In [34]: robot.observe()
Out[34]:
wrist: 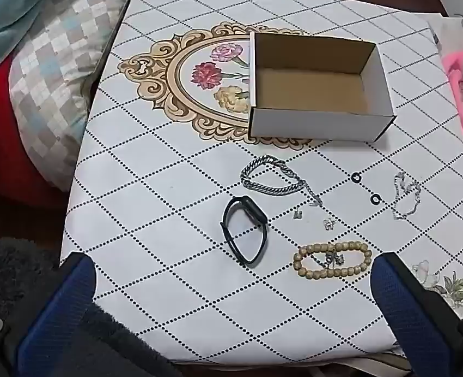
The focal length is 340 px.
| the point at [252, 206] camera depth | 0.385 m |
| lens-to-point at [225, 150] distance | 0.418 m |
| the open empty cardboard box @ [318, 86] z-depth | 0.450 m |
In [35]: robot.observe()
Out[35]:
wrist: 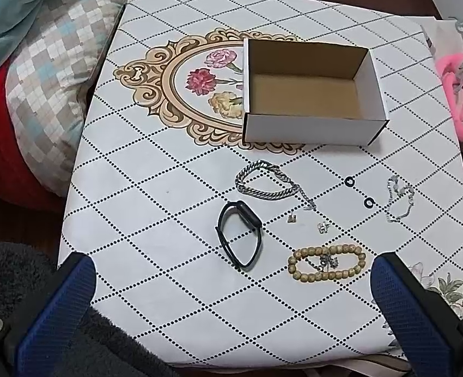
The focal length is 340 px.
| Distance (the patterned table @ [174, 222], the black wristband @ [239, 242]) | 0.081 m |
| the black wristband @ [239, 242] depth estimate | 0.390 m |
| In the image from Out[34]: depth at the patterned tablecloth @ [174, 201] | 0.396 m |
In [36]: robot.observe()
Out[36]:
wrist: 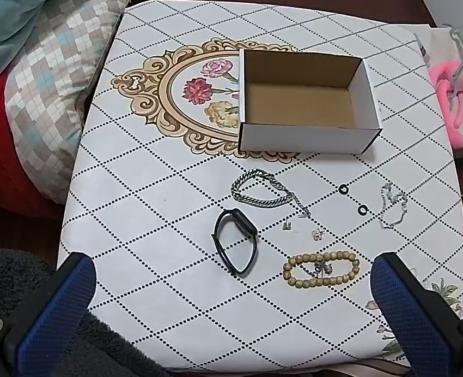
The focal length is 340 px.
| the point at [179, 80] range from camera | 0.478 m |
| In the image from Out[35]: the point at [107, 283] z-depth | 0.366 m |
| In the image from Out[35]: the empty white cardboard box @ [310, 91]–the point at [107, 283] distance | 0.375 m |
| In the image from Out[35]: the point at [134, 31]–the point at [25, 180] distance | 0.323 m |
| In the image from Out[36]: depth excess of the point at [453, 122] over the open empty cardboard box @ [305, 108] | 0.290 m |
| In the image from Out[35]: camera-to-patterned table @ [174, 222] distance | 0.394 m |
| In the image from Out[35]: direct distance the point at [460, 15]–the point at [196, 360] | 1.345 m |
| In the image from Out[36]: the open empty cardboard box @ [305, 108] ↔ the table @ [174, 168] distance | 0.206 m |
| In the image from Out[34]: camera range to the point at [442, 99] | 0.454 m |
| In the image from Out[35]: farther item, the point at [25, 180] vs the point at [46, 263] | The point at [25, 180] |
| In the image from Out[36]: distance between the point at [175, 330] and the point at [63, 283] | 0.302 m |
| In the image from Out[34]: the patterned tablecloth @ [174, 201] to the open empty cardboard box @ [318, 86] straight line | 0.257 m |
